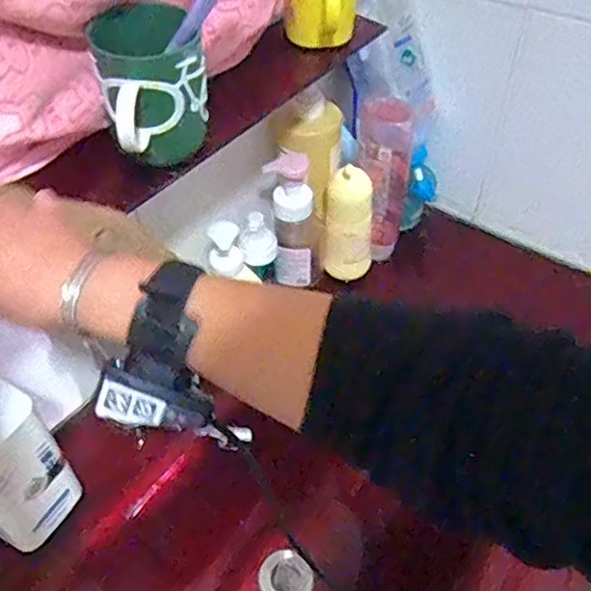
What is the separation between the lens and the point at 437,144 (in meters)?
0.849

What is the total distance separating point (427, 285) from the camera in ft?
3.062

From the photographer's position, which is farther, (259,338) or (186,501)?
(186,501)

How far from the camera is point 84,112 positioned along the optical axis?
0.465 meters

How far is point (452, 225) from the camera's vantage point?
905mm

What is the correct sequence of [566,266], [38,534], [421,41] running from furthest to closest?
1. [566,266]
2. [421,41]
3. [38,534]

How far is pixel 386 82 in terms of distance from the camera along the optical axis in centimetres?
76.9

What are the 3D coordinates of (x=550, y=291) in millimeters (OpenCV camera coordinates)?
(367, -6, 886)

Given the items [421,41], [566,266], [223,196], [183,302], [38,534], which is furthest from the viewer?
[566,266]

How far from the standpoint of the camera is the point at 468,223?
3.027 feet

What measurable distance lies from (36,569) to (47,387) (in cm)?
17.4

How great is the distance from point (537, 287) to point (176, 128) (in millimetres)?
627

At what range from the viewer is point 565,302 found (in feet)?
2.879

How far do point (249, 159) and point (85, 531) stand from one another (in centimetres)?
43.0

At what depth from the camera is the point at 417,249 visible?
926 millimetres

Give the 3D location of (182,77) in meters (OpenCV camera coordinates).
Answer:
(-0.080, -0.154, 0.428)

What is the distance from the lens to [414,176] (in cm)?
84.0

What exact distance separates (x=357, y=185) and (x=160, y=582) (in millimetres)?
482

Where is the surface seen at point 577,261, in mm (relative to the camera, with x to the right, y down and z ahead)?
(392, -47, 856)

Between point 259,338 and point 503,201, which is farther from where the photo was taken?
point 503,201

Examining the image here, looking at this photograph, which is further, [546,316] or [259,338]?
[546,316]

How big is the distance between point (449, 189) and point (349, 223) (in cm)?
24.4

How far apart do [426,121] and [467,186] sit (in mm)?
118
